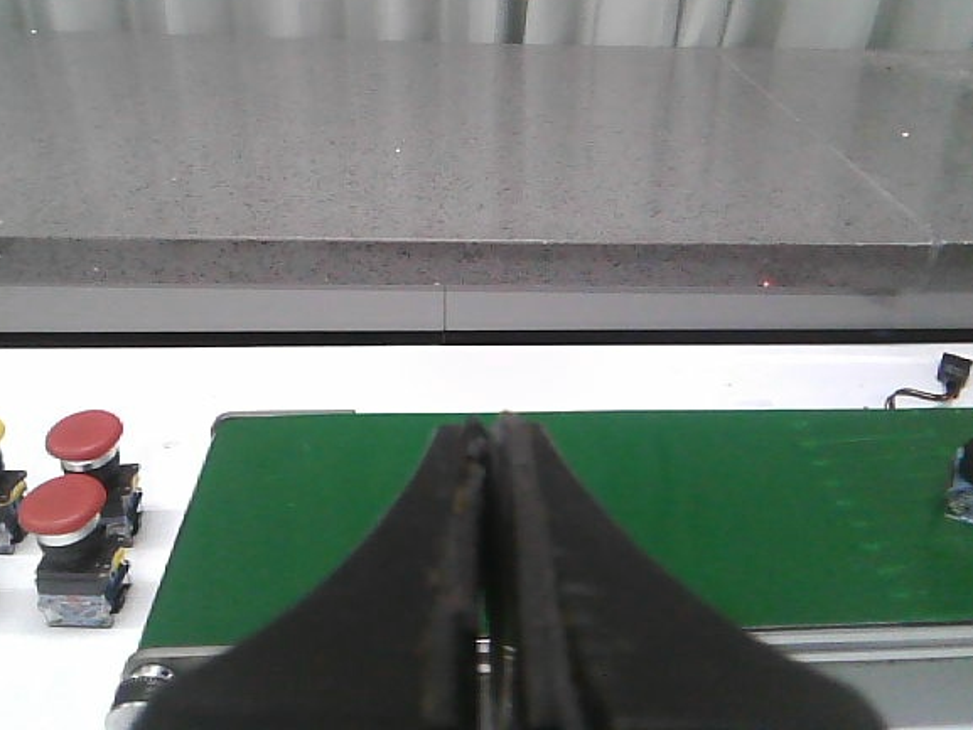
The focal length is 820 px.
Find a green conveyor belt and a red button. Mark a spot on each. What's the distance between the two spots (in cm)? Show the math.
Green conveyor belt: pixel (795, 518), depth ≈ 40.9 cm
Red button: pixel (90, 434), depth ≈ 44.3 cm
Offset in the image plane ≈ 36.4 cm
Depth offset = 44.3 − 40.9 = 3.4 cm
Straight-line distance = √(offset in the image plane² + depth offset²) = √(36.4² + 3.4²) = 36.6 cm
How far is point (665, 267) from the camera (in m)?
0.630
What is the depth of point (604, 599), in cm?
6.6
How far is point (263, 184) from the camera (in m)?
0.687
